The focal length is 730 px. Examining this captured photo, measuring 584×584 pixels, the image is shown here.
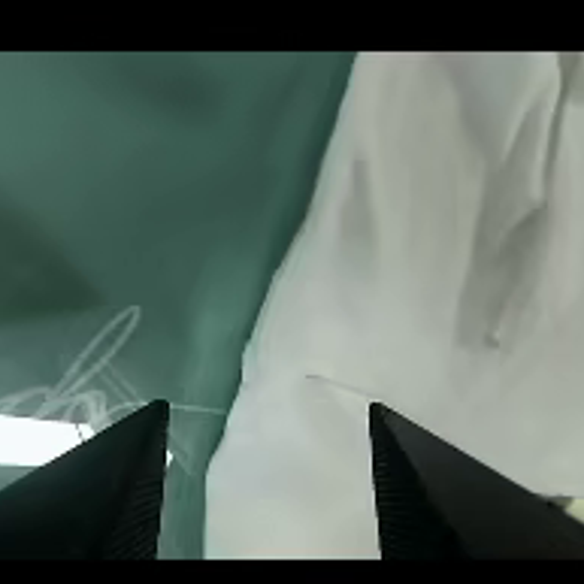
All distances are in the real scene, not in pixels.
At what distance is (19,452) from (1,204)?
0.07m

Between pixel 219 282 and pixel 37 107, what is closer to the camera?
pixel 37 107

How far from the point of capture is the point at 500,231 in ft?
0.92

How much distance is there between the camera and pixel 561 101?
0.880 ft

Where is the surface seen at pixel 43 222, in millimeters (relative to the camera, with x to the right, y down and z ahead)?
(-52, -15, 153)

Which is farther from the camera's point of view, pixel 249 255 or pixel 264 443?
pixel 264 443

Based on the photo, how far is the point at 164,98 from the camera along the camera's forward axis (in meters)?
0.16

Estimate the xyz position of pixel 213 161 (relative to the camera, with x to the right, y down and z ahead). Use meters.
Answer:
(-0.019, -0.031, 0.175)

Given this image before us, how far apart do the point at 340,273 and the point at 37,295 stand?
9.8cm

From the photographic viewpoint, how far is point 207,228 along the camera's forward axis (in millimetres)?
183

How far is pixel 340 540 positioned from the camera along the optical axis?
12.35 inches

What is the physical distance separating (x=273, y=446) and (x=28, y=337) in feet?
0.35

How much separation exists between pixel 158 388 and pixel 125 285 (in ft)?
0.12

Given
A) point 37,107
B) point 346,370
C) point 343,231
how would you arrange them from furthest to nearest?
point 346,370 → point 343,231 → point 37,107

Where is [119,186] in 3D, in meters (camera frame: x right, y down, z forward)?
(-0.038, -0.023, 0.161)

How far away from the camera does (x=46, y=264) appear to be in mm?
158

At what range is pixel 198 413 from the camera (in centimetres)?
21.3

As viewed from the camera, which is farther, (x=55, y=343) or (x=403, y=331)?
(x=403, y=331)

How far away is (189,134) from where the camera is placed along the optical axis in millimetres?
167

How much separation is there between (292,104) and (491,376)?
199 millimetres

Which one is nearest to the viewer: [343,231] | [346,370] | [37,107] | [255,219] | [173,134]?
[37,107]

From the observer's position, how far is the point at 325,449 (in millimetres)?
268

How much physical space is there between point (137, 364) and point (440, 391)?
6.35 inches
